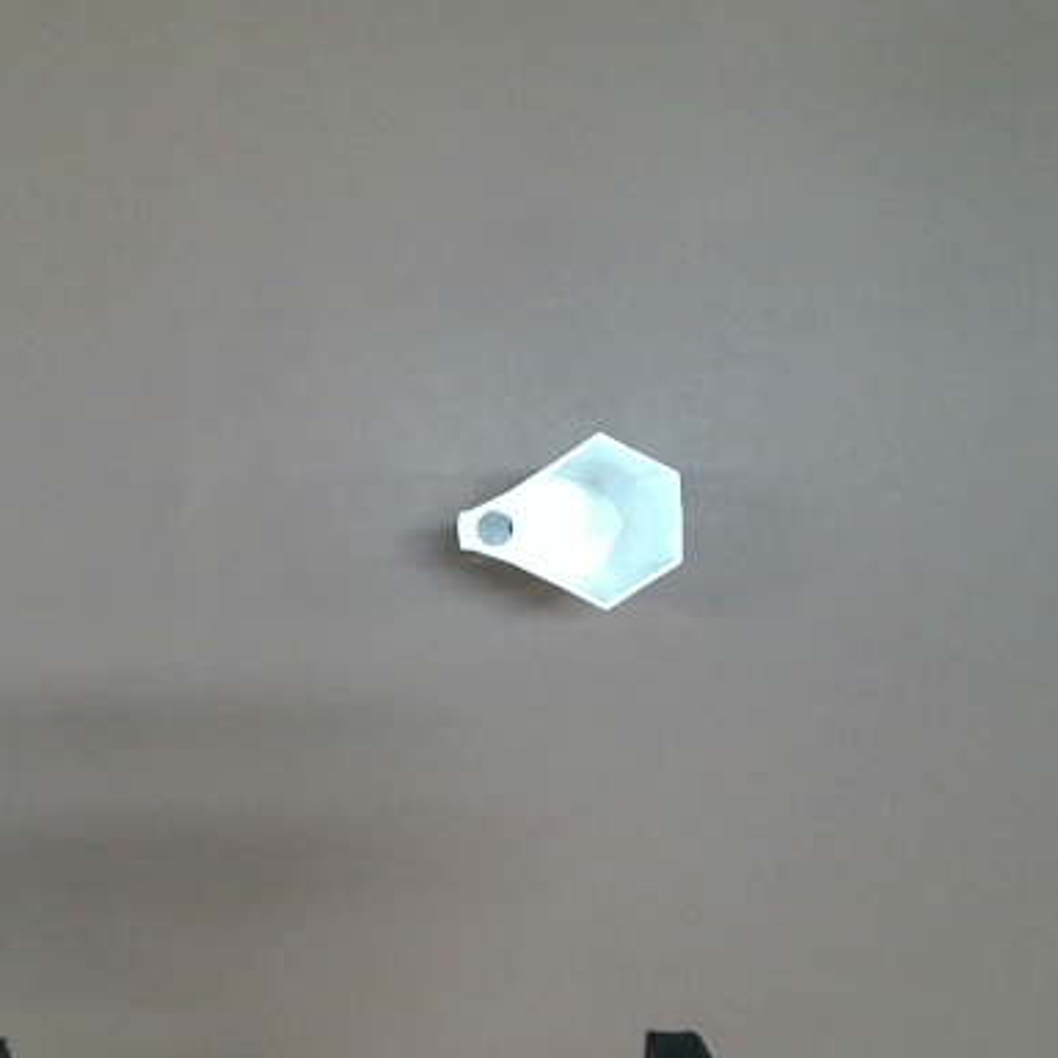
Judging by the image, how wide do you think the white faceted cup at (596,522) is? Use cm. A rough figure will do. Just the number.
10
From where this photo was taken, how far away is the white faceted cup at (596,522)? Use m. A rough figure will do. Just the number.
0.59
